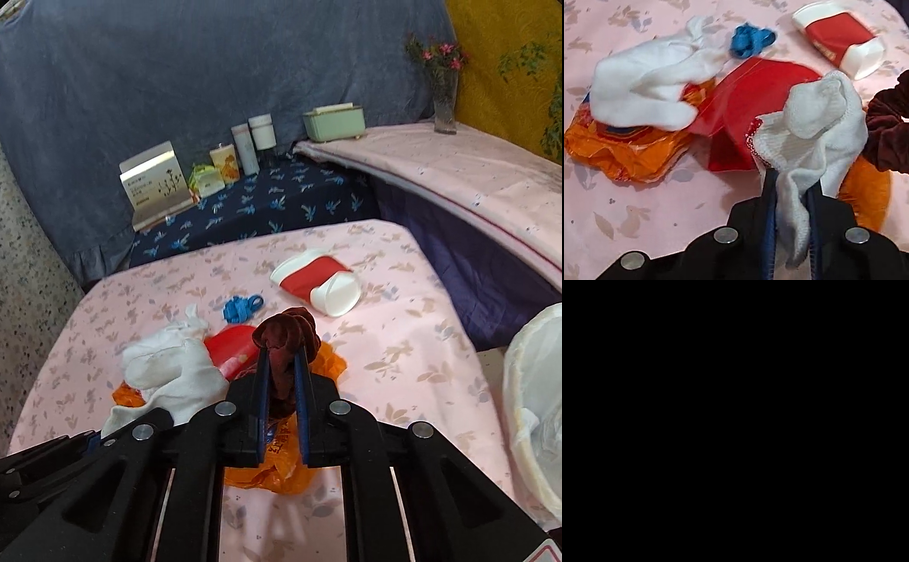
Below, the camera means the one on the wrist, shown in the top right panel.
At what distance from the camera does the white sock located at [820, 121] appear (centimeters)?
12.0 cm
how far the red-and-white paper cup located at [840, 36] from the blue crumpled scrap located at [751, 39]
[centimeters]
8.8 cm
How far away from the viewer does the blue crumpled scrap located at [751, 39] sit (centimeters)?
26.8 cm
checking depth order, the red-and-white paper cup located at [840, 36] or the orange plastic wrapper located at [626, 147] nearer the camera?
the orange plastic wrapper
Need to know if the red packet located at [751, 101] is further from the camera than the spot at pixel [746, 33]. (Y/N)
N
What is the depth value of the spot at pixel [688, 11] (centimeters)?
30.1 cm
